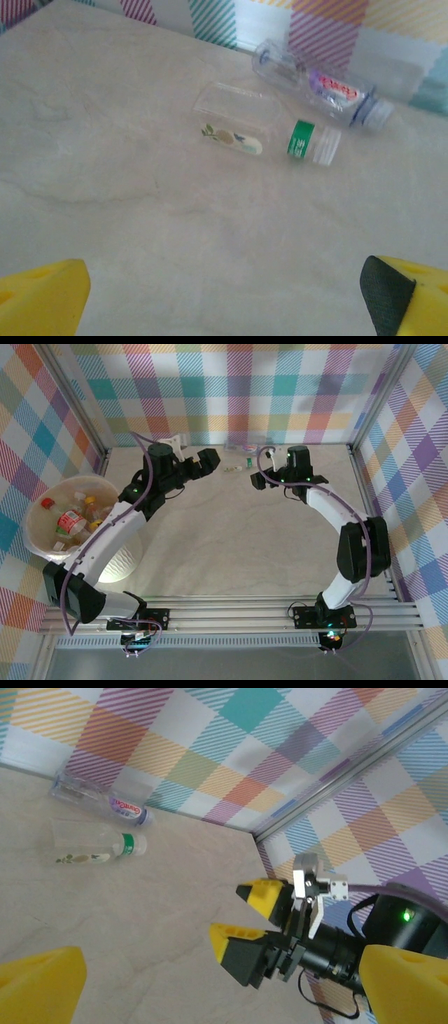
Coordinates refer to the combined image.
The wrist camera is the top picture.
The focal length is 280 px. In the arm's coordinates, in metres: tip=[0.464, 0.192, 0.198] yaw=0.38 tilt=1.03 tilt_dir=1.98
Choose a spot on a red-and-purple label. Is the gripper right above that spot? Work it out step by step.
Red-and-purple label: pixel (318, 87)
Going straight down, the gripper lands at: (236, 318)
Error right in the picture ≈ 0.105 m
Error up in the picture ≈ 0.231 m
Picture right, in the arm's axes = (cos(yaw), sin(yaw)) = (cos(0.38), sin(0.38)) = (0.929, 0.371)
Picture up, in the arm's axes = (-sin(yaw), cos(yaw)) = (-0.371, 0.929)
Move = error right · picture right + error up · picture up = 0.105 · (0.929, 0.371) + 0.231 · (-0.371, 0.929) = (0.012, 0.254) m
Target = tip + move = (0.464, 0.192) + (0.012, 0.254) = (0.476, 0.446) m
Length of the move = √(0.012² + 0.254²) = 0.254 m
Lined up (within 0.02 m)? 0.254 ≥ 0.02, so no
